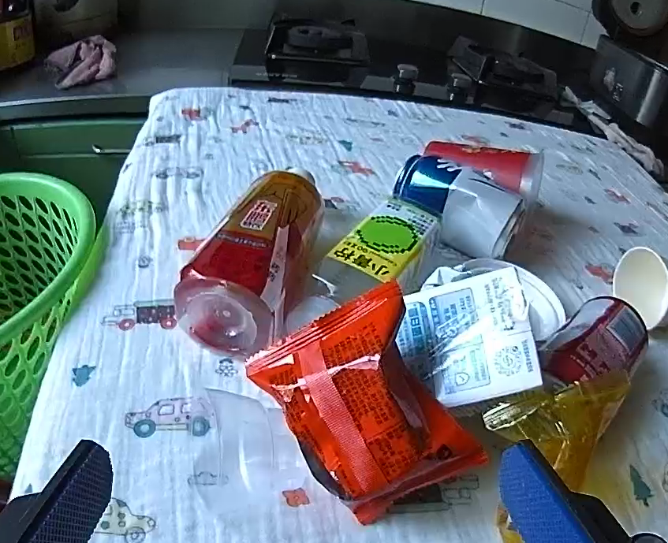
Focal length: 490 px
Operator: At which pixel can you see the orange-red snack bag, and how far away, in m? It may not be in the frame, in which case answer "can't see it".
Robot: [367, 407], 0.204 m
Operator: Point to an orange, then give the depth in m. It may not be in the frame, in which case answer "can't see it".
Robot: can't see it
